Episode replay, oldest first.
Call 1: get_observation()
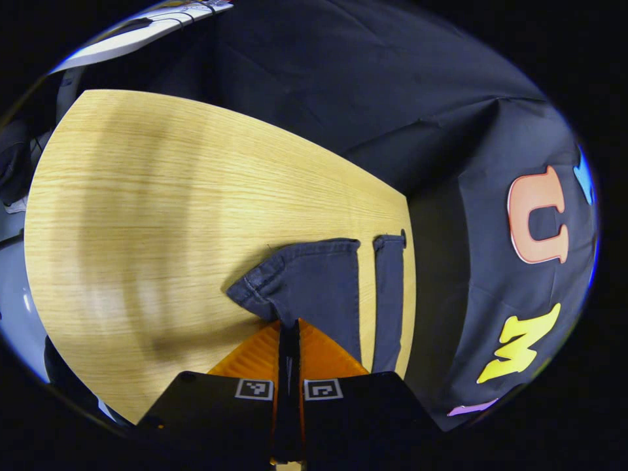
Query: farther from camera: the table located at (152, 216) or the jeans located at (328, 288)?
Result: the jeans
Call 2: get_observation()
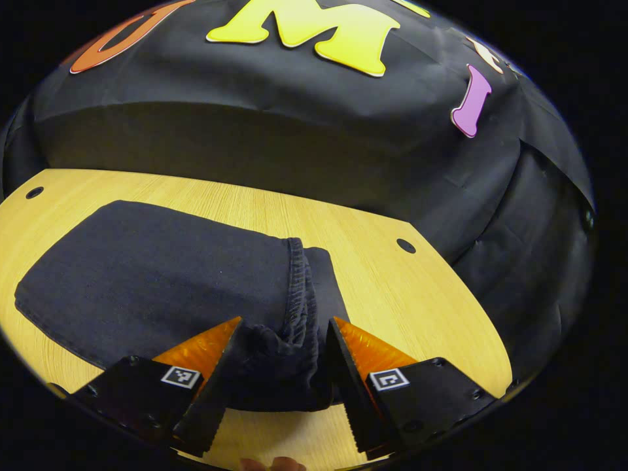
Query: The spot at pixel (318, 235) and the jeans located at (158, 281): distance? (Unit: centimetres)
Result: 26.4 cm
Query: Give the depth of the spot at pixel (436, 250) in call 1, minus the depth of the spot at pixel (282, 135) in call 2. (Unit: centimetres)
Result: 19.8 cm
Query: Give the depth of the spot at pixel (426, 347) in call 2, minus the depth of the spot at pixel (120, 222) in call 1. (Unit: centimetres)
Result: 14.0 cm
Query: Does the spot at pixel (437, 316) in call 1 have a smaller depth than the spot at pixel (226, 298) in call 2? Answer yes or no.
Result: no
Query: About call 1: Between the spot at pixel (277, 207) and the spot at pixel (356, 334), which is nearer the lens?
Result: the spot at pixel (277, 207)
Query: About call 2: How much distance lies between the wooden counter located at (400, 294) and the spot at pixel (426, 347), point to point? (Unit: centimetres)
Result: 10.6 cm
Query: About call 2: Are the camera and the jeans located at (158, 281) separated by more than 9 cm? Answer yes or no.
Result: yes
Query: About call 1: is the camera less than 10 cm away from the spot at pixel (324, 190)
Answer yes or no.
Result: no
